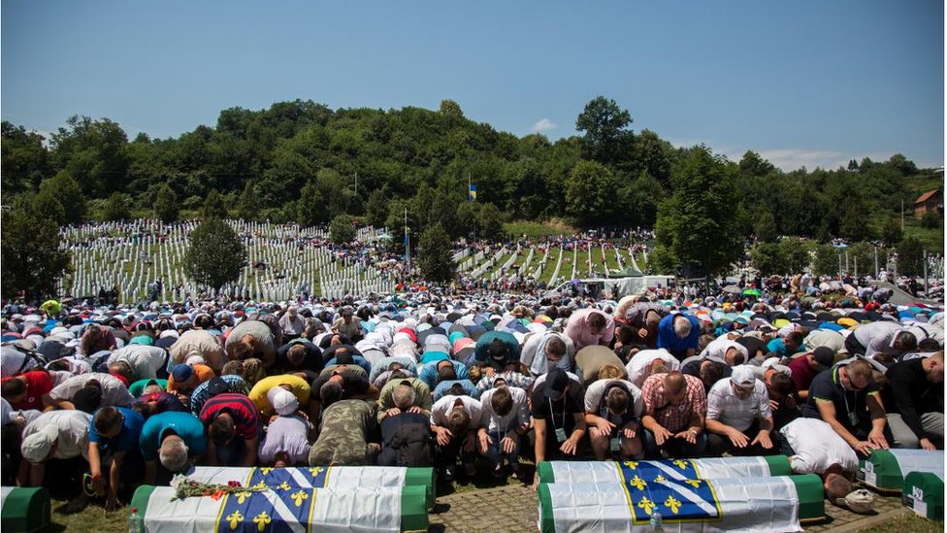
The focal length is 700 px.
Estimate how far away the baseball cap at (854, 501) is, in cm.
617.2
